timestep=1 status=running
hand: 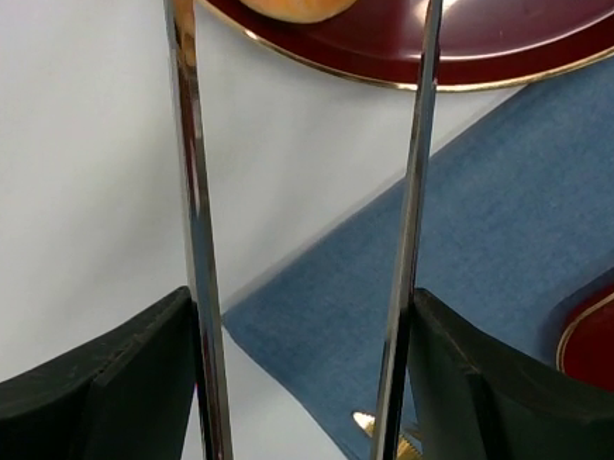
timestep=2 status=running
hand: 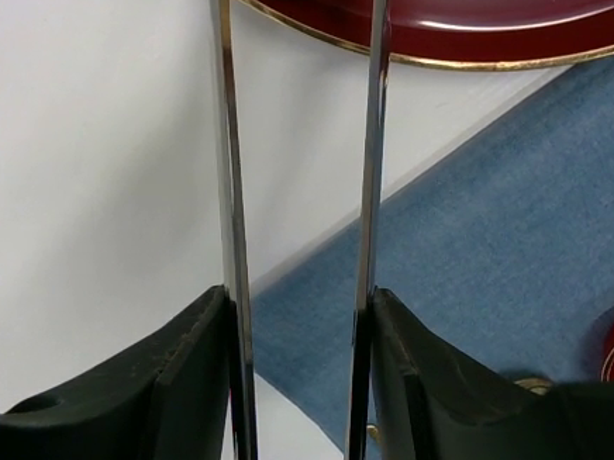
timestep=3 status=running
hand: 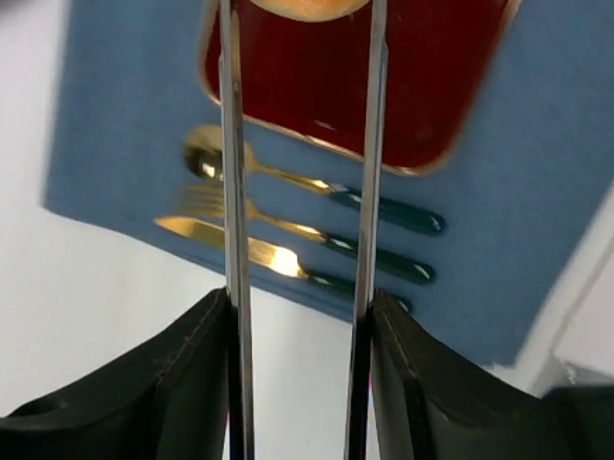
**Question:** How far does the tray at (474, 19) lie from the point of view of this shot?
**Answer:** 0.319 m

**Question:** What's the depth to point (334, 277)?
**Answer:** 0.405 m

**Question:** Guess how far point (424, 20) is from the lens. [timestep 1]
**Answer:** 0.229 m

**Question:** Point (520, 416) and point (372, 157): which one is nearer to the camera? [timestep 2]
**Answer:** point (520, 416)

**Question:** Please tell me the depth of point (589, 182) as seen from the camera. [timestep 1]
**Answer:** 0.245 m

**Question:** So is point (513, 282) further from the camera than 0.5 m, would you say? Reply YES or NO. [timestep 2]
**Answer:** NO

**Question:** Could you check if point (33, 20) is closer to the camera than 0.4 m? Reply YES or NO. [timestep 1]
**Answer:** YES

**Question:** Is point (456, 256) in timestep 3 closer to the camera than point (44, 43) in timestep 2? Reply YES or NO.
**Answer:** NO

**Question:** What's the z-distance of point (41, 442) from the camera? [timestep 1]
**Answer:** 0.065 m

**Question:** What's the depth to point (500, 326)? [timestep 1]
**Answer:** 0.273 m

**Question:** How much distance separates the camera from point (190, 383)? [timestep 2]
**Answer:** 0.084 m

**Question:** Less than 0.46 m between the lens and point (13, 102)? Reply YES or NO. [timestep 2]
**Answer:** YES

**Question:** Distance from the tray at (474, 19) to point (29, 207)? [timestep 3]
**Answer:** 0.346 m

